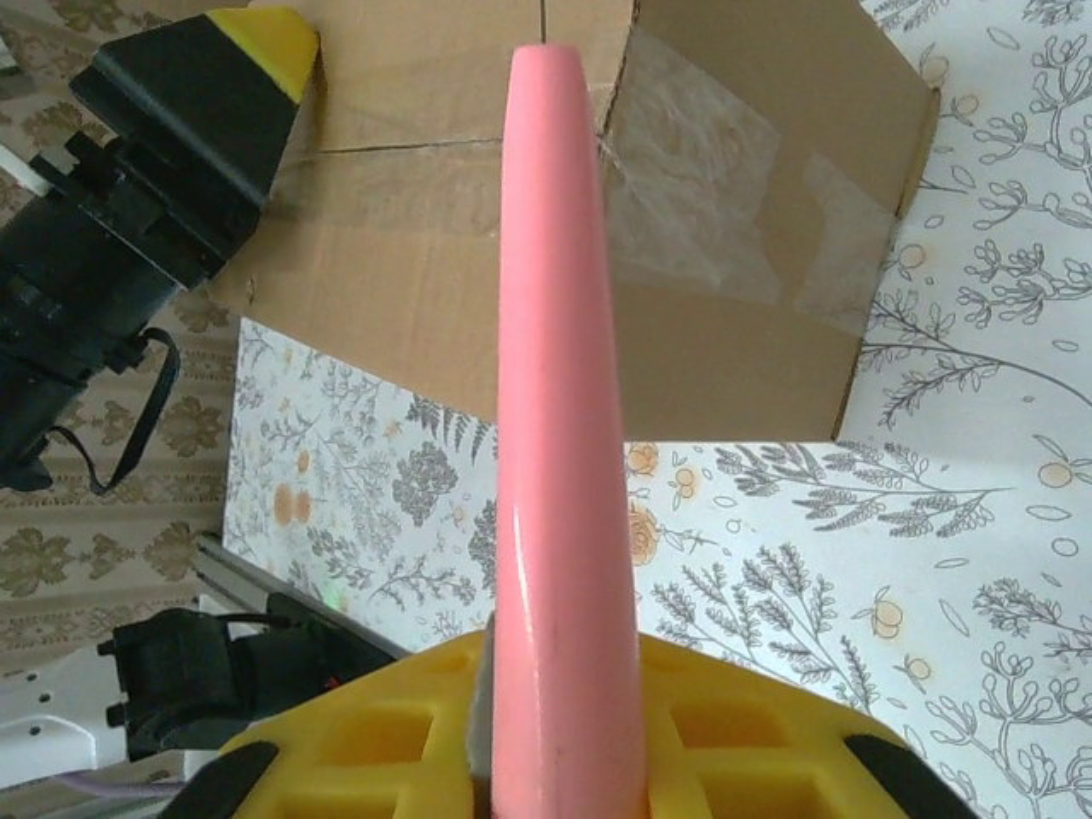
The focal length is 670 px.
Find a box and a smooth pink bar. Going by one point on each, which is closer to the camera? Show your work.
Box: pixel (768, 127), depth ≈ 18.1 cm
Smooth pink bar: pixel (567, 712), depth ≈ 5.1 cm
Depths: 5.1 < 18.1
Answer: smooth pink bar
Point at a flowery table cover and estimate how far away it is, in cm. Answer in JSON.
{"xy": [900, 570], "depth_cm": 24.3}
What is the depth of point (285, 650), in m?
0.491
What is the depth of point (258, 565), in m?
0.643
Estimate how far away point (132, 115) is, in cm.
20.5
